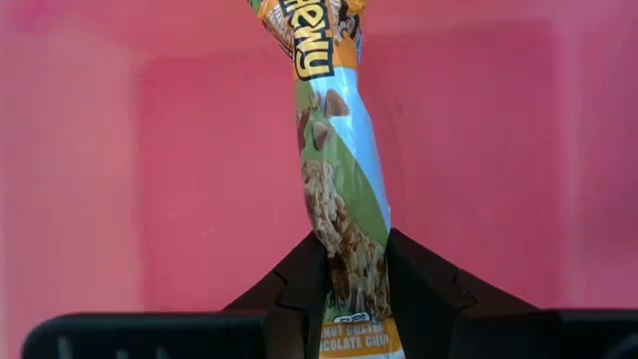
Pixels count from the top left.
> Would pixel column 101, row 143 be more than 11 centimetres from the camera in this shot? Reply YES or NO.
YES
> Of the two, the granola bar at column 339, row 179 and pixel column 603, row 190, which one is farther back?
pixel column 603, row 190
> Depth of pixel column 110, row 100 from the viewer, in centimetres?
19.9 centimetres
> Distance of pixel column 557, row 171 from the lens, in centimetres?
15.1 centimetres
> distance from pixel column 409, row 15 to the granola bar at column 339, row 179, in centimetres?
11.1 centimetres
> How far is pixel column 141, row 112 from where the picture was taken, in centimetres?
19.5 centimetres
